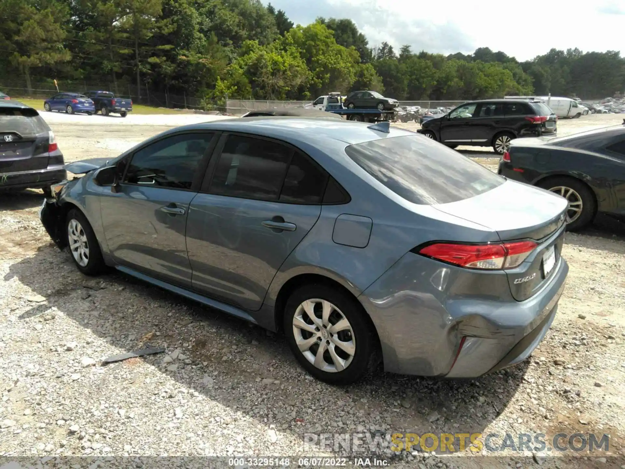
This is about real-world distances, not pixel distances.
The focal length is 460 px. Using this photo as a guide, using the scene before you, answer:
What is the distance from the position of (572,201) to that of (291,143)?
15.9 feet

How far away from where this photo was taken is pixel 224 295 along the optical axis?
3424mm

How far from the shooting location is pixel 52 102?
3284 cm

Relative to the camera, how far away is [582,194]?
6.16 m

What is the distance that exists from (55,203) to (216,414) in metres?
3.36

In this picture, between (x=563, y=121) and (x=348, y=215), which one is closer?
(x=348, y=215)

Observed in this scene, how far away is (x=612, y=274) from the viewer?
196 inches

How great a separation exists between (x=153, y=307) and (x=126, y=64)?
5744 cm

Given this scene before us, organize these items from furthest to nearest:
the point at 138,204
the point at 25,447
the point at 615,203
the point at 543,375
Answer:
the point at 615,203
the point at 138,204
the point at 543,375
the point at 25,447

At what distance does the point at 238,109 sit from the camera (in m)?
46.3

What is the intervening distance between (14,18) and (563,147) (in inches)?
2148

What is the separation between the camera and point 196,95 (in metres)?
53.6

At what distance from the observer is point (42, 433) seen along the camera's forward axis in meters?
2.60

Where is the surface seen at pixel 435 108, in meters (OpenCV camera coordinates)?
(13.56, -13.85, 50.50)

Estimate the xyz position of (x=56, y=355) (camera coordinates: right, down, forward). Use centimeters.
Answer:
(-188, 89, 337)

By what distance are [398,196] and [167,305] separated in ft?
8.15

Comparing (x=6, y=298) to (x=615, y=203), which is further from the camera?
(x=615, y=203)

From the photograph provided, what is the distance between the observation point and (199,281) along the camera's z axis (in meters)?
3.56

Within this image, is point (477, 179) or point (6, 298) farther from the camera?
point (6, 298)

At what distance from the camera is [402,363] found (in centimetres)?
265

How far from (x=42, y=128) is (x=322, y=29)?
233ft

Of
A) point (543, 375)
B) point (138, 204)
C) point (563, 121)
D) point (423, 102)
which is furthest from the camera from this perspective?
point (423, 102)

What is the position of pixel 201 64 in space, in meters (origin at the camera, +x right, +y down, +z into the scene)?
(-12.51, -19.25, 51.78)
